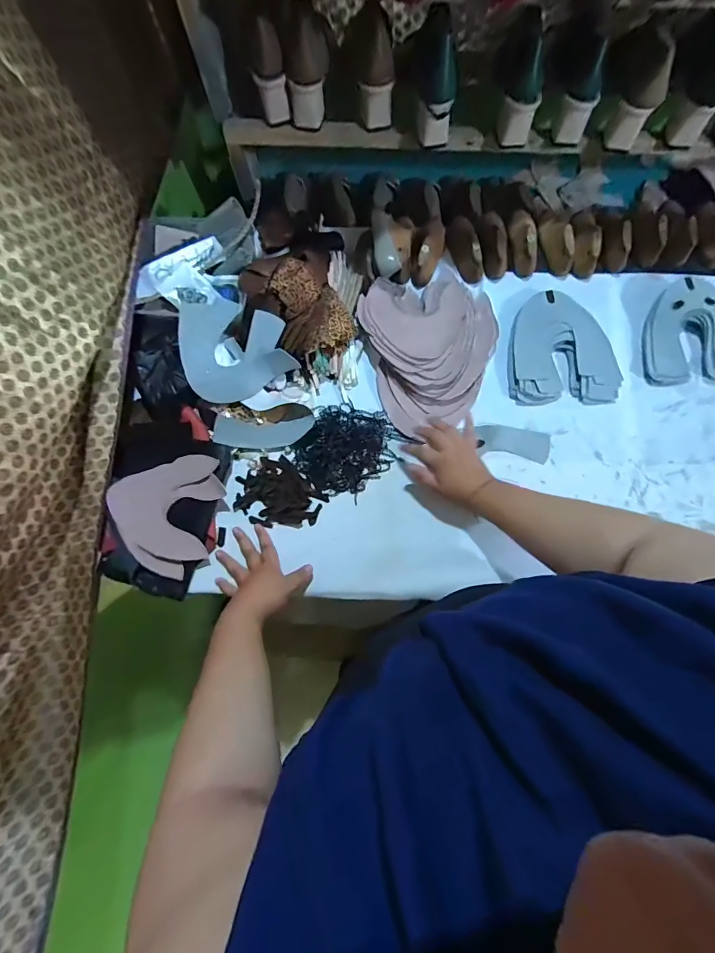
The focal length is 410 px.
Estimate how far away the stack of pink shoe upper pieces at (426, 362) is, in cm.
70.2
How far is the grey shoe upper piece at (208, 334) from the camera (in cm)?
69.2
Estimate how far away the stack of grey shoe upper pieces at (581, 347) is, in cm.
70.9
